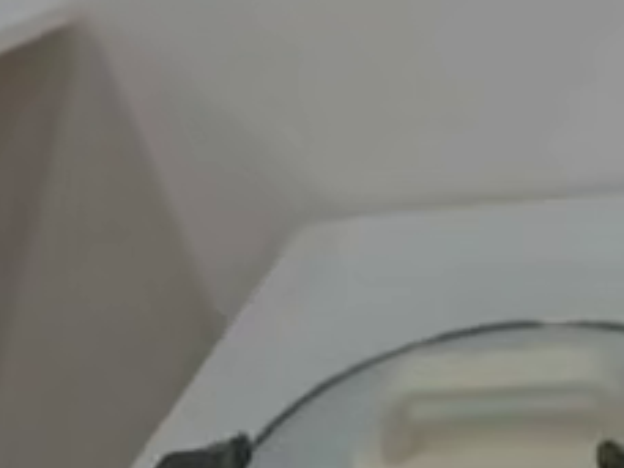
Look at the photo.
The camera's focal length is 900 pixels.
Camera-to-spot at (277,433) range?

0.483 m

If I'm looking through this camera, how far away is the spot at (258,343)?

0.582 m

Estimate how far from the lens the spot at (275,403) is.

0.513 m

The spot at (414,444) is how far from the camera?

0.383 m

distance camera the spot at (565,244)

0.603 m

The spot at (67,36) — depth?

0.768 m

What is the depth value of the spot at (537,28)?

0.648 m

